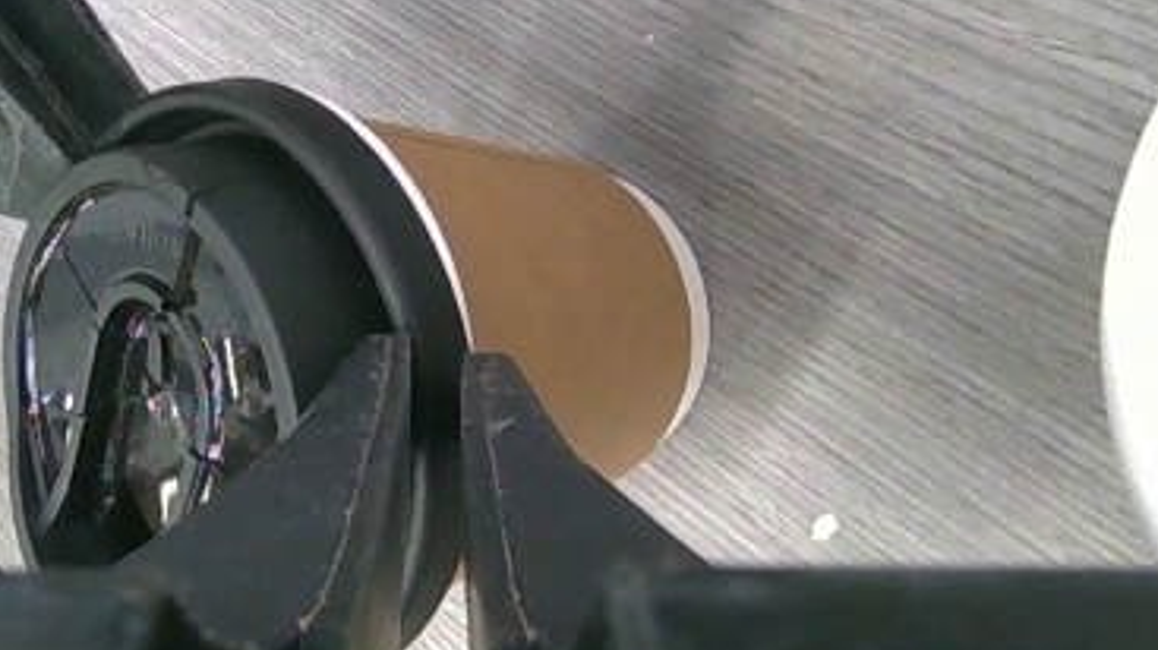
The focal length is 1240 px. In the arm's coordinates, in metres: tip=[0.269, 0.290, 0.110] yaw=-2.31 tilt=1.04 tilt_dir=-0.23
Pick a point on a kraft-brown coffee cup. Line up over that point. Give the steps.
Kraft-brown coffee cup: pixel (572, 269)
Going straight down, the gripper lands at: (777, 329)
Gap right in the picture ≈ -0.010 m
Gap up in the picture ≈ 0.012 m
Picture right, in the arm's axes = (cos(yaw), sin(yaw)) = (cos(-2.31), sin(-2.31)) = (-0.674, -0.739)
Picture up, in the arm's axes = (-sin(yaw), cos(yaw)) = (0.739, -0.674)
Move = gap right · picture right + gap up · picture up = -0.010 · (-0.674, -0.739) + 0.012 · (0.739, -0.674) = (0.016, -0.001) m
Goal = tip + move = (0.269, 0.290) + (0.016, -0.001) = (0.285, 0.289) m
Distance to move = √(0.016² + (-0.001)²) = 0.016 m
Lined up before moving (within 0.02 m)? 0.016 < 0.02, so yes
